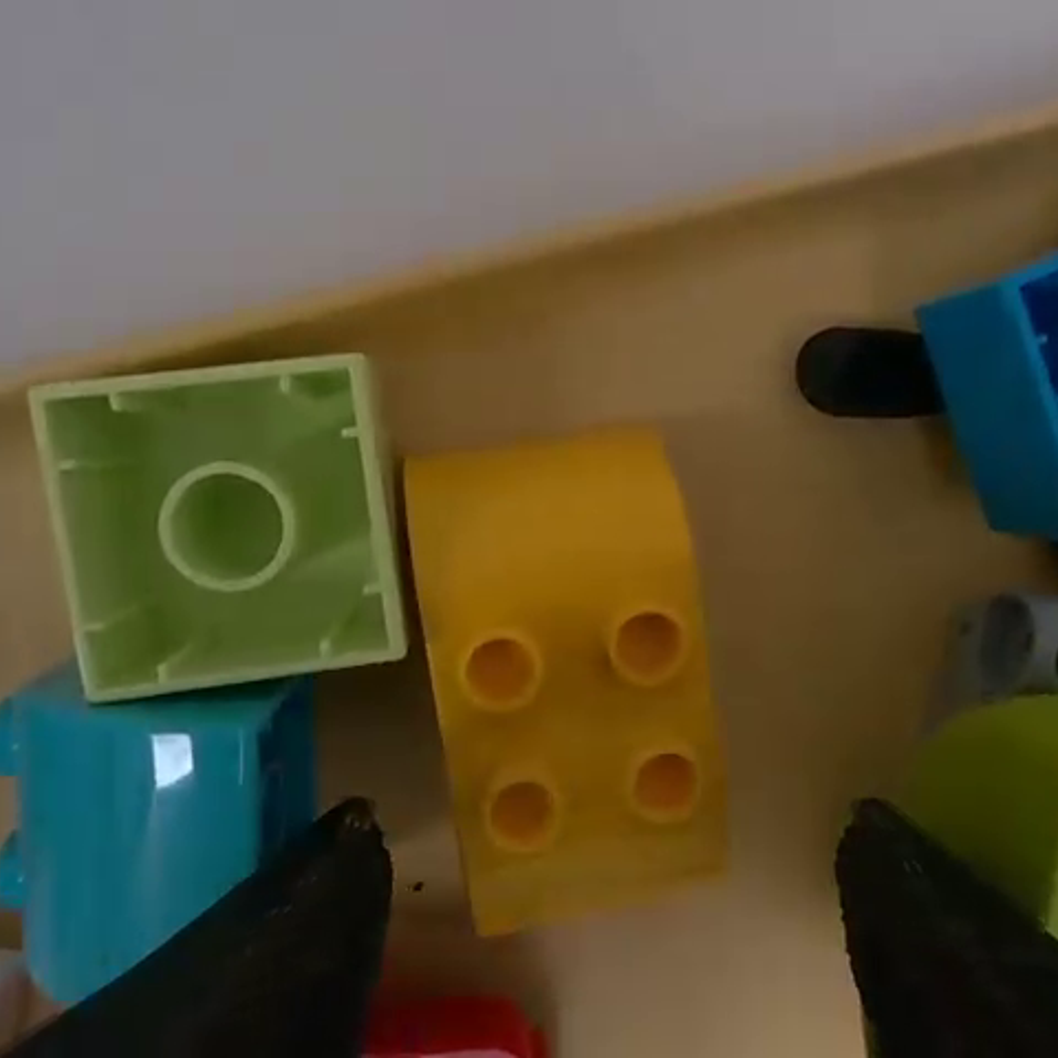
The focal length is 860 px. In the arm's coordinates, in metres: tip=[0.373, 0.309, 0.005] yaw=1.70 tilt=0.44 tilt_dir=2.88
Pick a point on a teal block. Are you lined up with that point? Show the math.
Teal block: at (157, 818)
Going straight down, the gripper lands at: (601, 831)
Error right in the picture ≈ -0.047 m
Error up in the picture ≈ 0.006 m
Picture right, in the arm's axes = (cos(yaw), sin(yaw)) = (cos(1.70), sin(1.70)) = (-0.129, 0.992)
Picture up, in the arm's axes = (-sin(yaw), cos(yaw)) = (-0.992, -0.129)
Move = error right * picture right + error up * picture up = -0.047 * (-0.129, 0.992) + 0.006 * (-0.992, -0.129) = (0.000, -0.047) m
Goal = tip + move = (0.373, 0.309) + (0.000, -0.047) = (0.373, 0.262) m
Length of the move = sqrt(0.000^2 + (-0.047)^2) = 0.047 m
Lined up (within 0.02 m)? 0.047 >= 0.02, so no
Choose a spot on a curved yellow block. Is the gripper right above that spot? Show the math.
Curved yellow block: at (583, 710)
Going straight down, the gripper lands at: (601, 831)
Error right in the picture ≈ -0.002 m
Error up in the picture ≈ 0.014 m
Picture right, in the arm's axes = (cos(yaw), sin(yaw)) = (cos(1.70), sin(1.70)) = (-0.129, 0.992)
Picture up, in the arm's axes = (-sin(yaw), cos(yaw)) = (-0.992, -0.129)
Move = error right * picture right + error up * picture up = -0.002 * (-0.129, 0.992) + 0.014 * (-0.992, -0.129) = (-0.014, -0.004) m
Goal = tip + move = (0.373, 0.309) + (-0.014, -0.004) = (0.359, 0.305) m
Length of the move = sqrt((-0.014)^2 + (-0.004)^2) = 0.015 m
Lined up (within 0.02 m)? 0.015 < 0.02, so yes
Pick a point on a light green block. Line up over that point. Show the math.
Light green block: at (223, 532)
Going straight down, the gripper lands at: (601, 831)
Error right in the picture ≈ -0.042 m
Error up in the picture ≈ 0.035 m
Picture right, in the arm's axes = (cos(yaw), sin(yaw)) = (cos(1.70), sin(1.70)) = (-0.129, 0.992)
Picture up, in the arm's axes = (-sin(yaw), cos(yaw)) = (-0.992, -0.129)
Move = error right * picture right + error up * picture up = -0.042 * (-0.129, 0.992) + 0.035 * (-0.992, -0.129) = (-0.029, -0.046) m
Goal = tip + move = (0.373, 0.309) + (-0.029, -0.046) = (0.344, 0.263) m
Length of the move = sqrt((-0.029)^2 + (-0.046)^2) = 0.054 m
Already lined up (within 0.02 m)? 0.054 >= 0.02, so no
